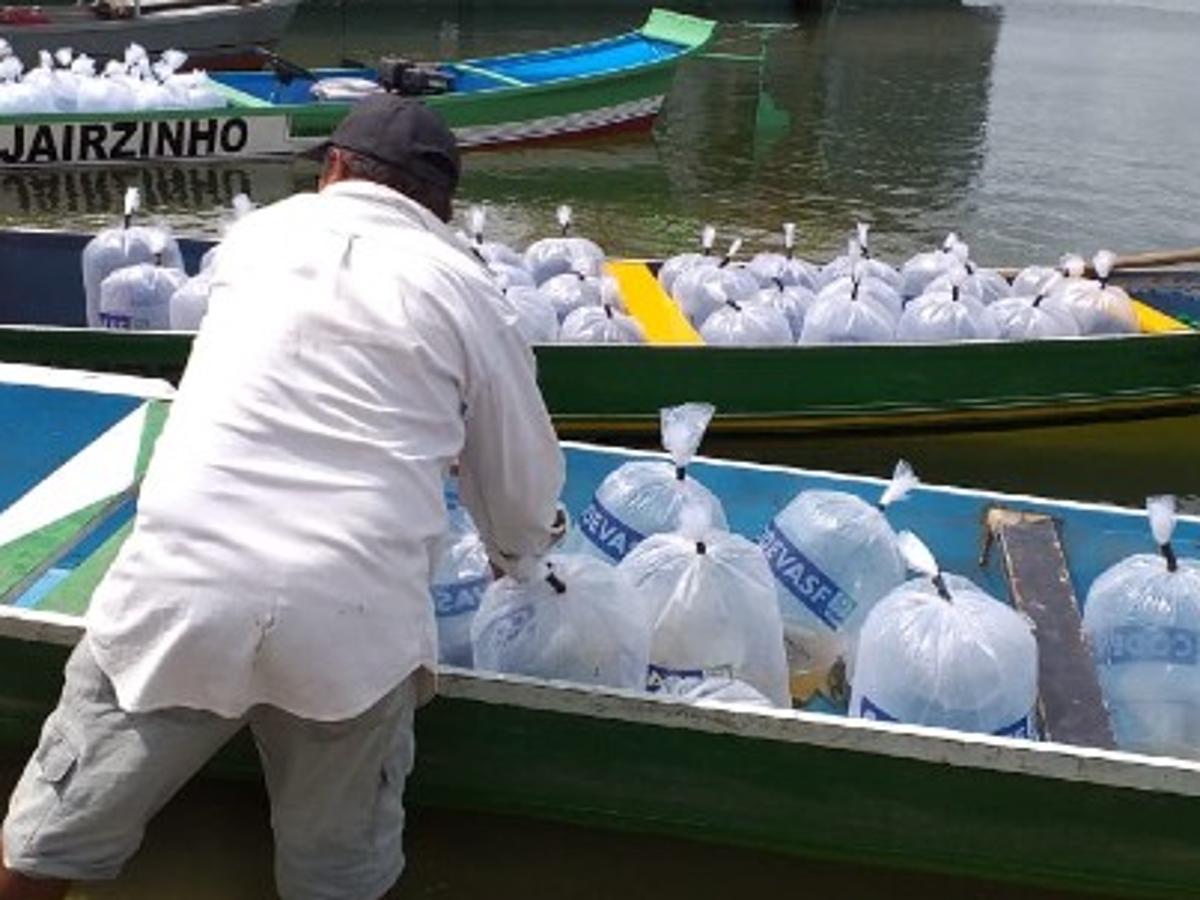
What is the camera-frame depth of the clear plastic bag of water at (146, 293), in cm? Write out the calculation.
Opposite edges: (102, 280), (186, 279)
True size across the line of sight ≈ 34.4 cm
Apparent size = sqrt((186 - 102)^2 + (280 - 279)^2) = 84 px
Focal length ≈ 1470 px
Distance = focal length * true size / apparent size = 1470 * 34.4 / 84 = 602.0 cm
